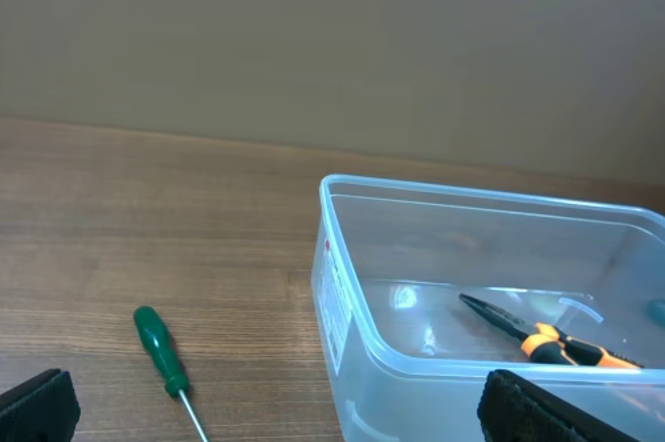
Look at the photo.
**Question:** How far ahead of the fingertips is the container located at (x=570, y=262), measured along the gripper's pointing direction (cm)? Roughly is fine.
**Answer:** Roughly 28 cm.

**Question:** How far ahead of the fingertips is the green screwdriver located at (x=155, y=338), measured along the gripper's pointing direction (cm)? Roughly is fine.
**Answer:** Roughly 16 cm.

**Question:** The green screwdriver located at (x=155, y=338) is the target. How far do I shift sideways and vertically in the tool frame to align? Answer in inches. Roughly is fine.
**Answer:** The gripper should go 3 in to the left and 4 in down.

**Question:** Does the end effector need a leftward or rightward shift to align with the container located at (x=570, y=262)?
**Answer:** Right, no doubt.

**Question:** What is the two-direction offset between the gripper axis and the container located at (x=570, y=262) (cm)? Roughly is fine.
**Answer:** The alignment correction needed for the container located at (x=570, y=262) in the gripper frame is 27 cm to the right and 12 cm down.

